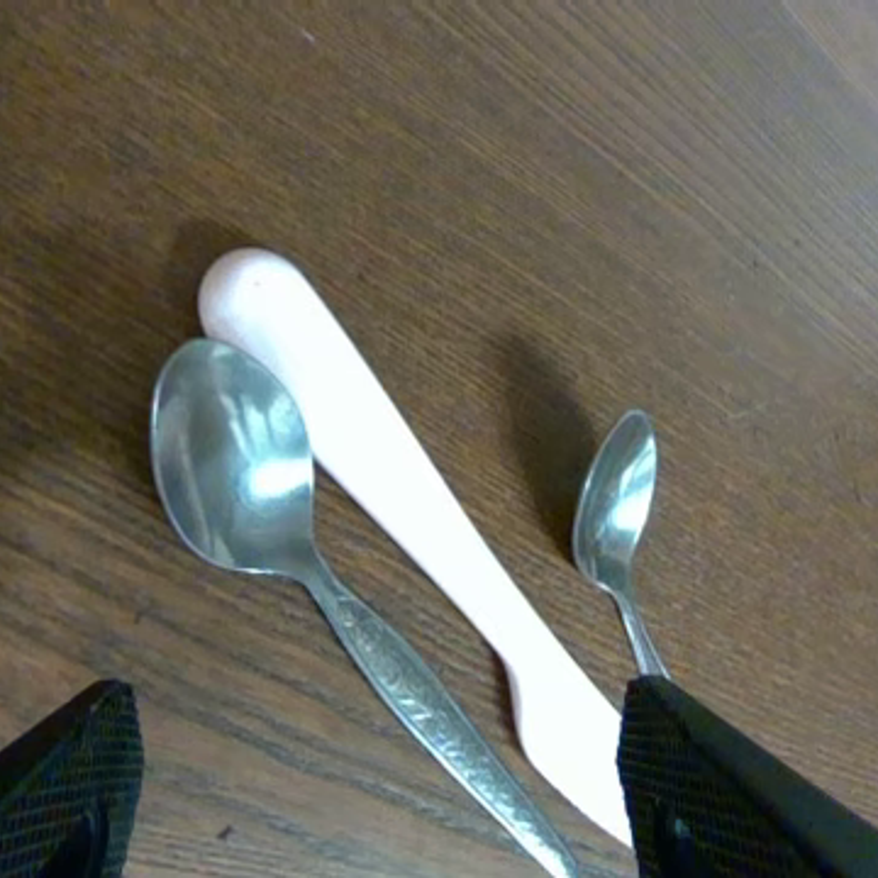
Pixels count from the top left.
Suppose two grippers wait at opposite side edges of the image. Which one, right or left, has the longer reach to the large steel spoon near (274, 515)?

Right.

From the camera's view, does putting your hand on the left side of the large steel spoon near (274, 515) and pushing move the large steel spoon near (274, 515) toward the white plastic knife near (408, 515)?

Yes.

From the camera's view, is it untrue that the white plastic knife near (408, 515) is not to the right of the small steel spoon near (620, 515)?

No.

